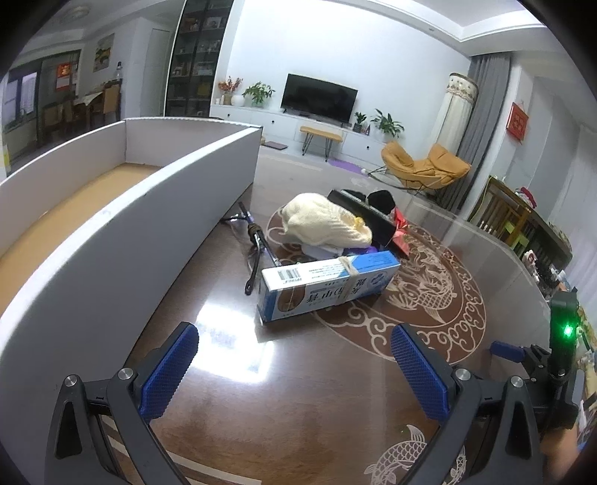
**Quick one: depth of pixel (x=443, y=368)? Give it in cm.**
Approx. 6.6 cm.

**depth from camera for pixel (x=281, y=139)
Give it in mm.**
Approx. 2604 mm.

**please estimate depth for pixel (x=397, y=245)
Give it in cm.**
Approx. 31.8 cm.

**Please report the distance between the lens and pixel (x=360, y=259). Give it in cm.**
Approx. 19.7 cm.

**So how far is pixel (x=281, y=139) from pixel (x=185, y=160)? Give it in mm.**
Approx. 2820 mm.

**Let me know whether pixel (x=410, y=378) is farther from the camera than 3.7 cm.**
Yes.

